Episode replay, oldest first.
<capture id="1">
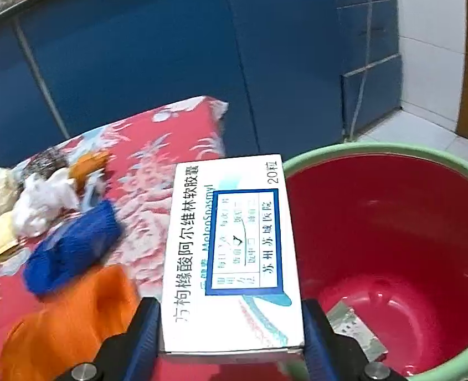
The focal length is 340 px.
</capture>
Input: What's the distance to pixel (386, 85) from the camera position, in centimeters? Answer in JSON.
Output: {"result_cm": 123.1}
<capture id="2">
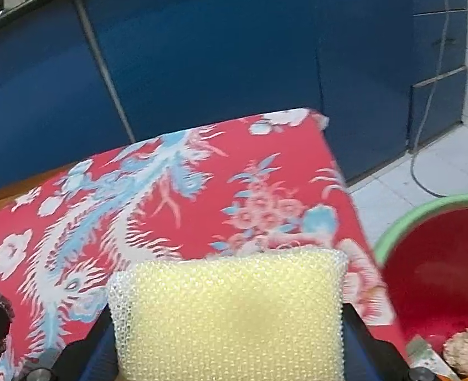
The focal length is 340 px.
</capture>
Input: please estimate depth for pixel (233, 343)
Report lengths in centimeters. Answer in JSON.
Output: {"result_cm": 9.2}
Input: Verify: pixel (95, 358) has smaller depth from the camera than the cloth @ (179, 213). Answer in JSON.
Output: {"result": true}
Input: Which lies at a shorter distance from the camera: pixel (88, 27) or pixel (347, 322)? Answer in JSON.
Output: {"result": "pixel (347, 322)"}
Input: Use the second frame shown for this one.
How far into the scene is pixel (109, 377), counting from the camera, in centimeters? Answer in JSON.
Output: {"result_cm": 8.4}
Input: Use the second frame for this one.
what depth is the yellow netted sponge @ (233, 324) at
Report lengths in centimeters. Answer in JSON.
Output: {"result_cm": 9.5}
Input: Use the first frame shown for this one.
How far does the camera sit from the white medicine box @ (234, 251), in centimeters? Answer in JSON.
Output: {"result_cm": 12.4}
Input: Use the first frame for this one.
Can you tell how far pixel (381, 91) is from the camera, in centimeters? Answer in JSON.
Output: {"result_cm": 122.9}
